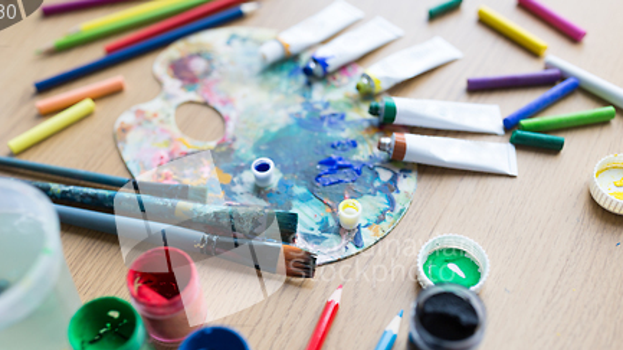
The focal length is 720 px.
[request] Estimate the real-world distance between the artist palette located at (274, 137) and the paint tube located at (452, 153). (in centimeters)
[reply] roughly 12.6 cm
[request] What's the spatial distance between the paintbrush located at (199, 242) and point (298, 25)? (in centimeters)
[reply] roughly 23.7 cm
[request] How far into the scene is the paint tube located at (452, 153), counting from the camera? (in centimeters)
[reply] roughly 50.0 cm
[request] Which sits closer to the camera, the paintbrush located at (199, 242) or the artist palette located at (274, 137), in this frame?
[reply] the paintbrush
